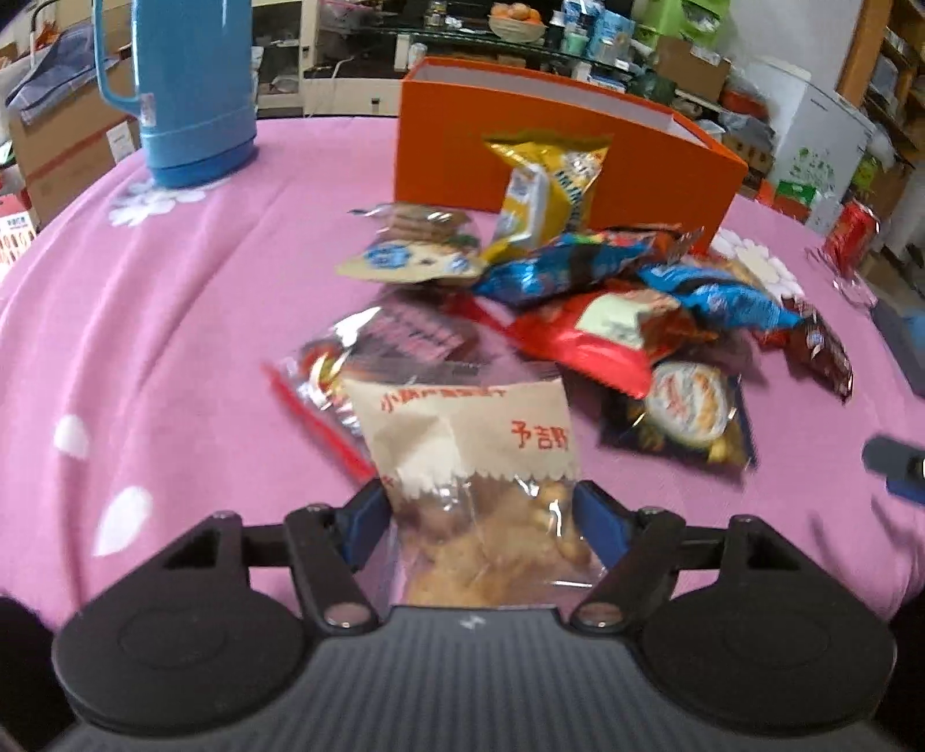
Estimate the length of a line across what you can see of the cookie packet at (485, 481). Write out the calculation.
Physical size ≈ 6.4 cm
Edge pixels: (390, 502), (577, 462)
Size in the image = √((577 − 390)² + (502 − 462)²) = 191 px
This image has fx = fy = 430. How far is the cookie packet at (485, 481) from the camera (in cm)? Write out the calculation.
Distance from the camera = focal length × physical size ÷ size in the image = 430 × 6.4 ÷ 191 = 14.4 cm
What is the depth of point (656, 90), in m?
1.20
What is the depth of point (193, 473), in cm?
15.7
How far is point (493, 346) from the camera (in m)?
0.22
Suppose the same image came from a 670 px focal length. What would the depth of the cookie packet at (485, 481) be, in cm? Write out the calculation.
Distance from the camera = focal length × physical size ÷ size in the image = 670 × 6.4 ÷ 191 = 22.5 cm
